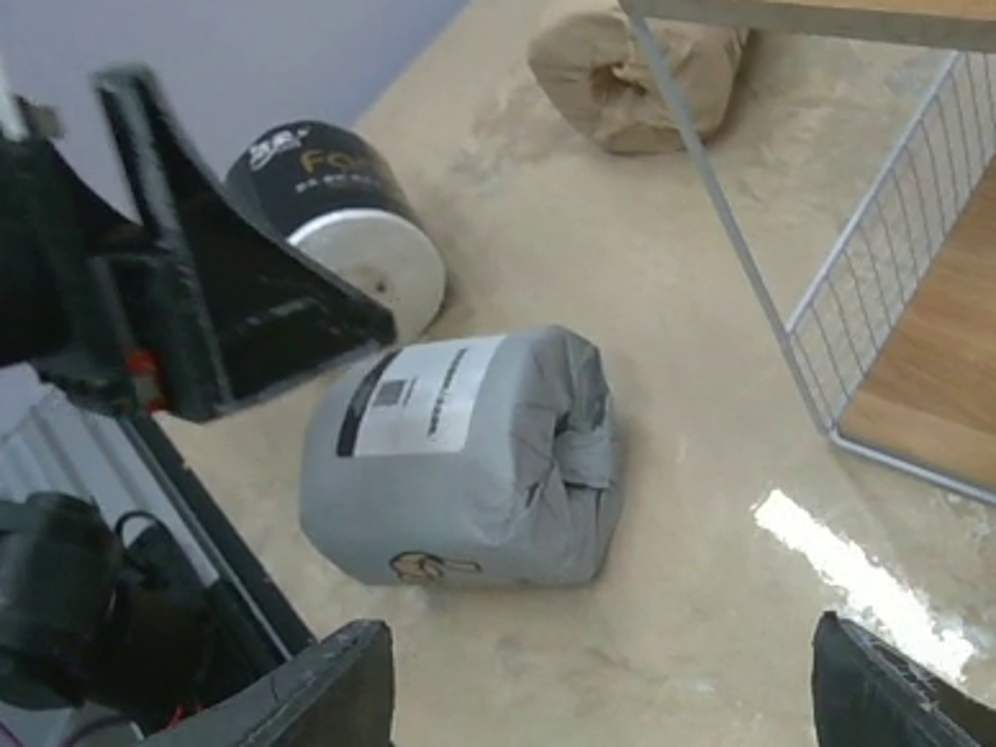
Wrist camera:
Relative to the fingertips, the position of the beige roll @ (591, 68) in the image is higher.
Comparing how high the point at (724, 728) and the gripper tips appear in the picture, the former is lower.
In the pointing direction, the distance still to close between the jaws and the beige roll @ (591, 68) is 42.6 centimeters.
